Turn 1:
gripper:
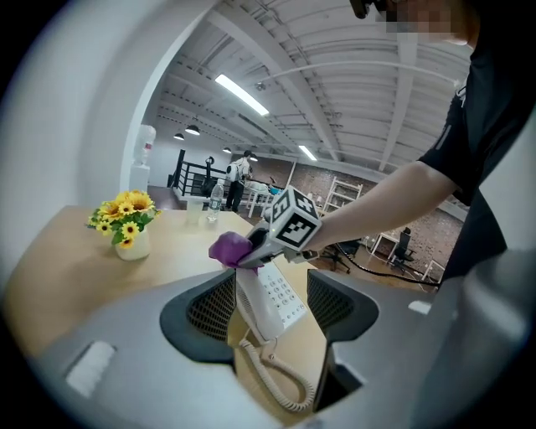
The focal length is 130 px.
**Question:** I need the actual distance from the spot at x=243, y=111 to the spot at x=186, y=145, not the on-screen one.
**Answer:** 335 cm

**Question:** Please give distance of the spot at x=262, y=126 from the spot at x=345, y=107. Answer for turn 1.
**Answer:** 255 cm

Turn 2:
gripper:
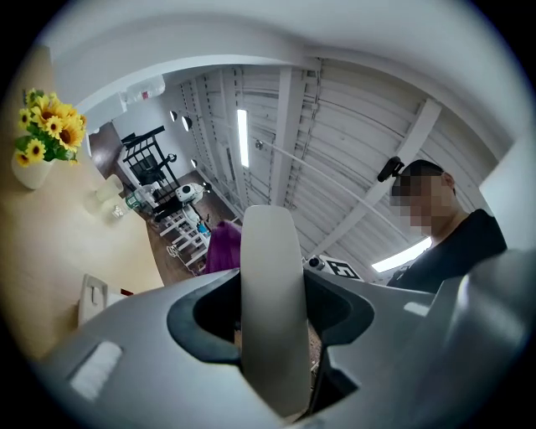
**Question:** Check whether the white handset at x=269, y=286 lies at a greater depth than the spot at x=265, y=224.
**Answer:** no

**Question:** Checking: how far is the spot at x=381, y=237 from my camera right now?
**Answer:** 169 cm

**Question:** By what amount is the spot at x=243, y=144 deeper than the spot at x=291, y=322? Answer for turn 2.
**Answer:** 227 cm

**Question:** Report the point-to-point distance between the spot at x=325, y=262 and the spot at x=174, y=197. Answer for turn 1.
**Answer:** 418 cm

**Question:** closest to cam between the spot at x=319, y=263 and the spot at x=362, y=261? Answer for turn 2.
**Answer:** the spot at x=319, y=263

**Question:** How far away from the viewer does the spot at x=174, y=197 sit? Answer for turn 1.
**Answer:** 313 cm

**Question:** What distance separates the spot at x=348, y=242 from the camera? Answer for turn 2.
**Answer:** 232 cm

